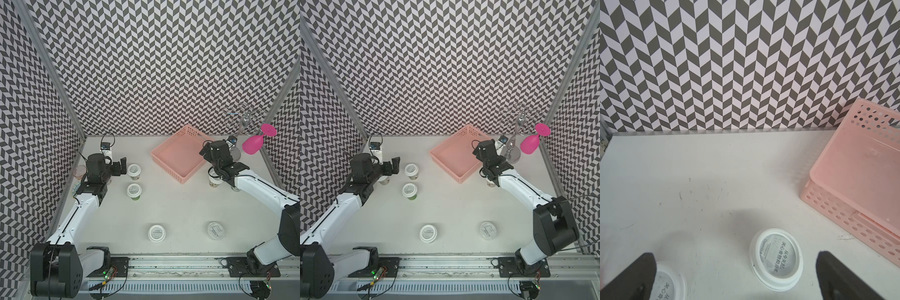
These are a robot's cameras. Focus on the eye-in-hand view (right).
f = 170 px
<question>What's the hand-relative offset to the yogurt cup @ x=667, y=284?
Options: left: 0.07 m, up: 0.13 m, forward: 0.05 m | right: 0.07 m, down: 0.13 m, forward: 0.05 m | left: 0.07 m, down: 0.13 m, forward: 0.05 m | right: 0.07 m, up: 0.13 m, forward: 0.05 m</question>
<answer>left: 0.07 m, down: 0.13 m, forward: 0.05 m</answer>
